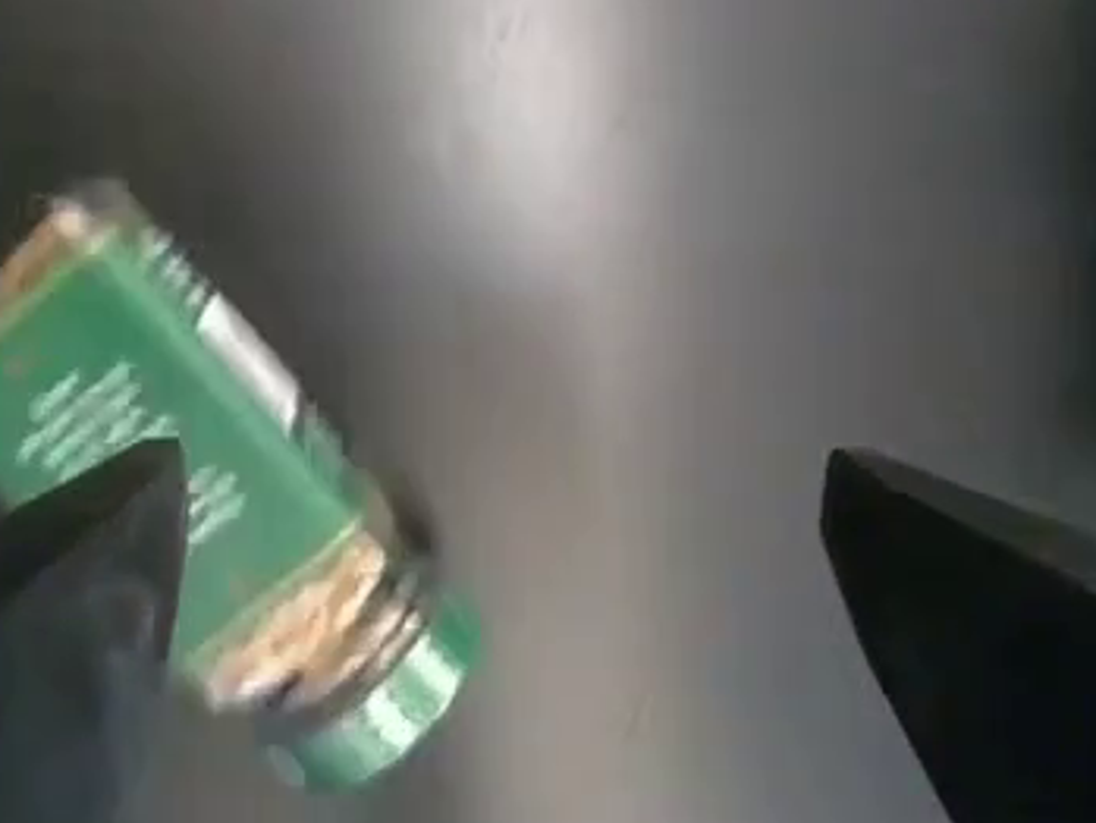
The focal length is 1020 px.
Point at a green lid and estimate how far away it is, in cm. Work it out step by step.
Location: (337, 758)
Endpoints: (298, 785), (477, 626)
Apparent size = sqrt((477 - 298)**2 + (785 - 626)**2) = 239 px
Physical size ~ 3.9 cm
Distance = focal length * physical size / apparent size = 1020 * 3.9 / 239 = 16.6 cm
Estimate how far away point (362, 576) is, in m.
0.16
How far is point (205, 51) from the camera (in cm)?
18.6
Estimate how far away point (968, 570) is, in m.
0.08
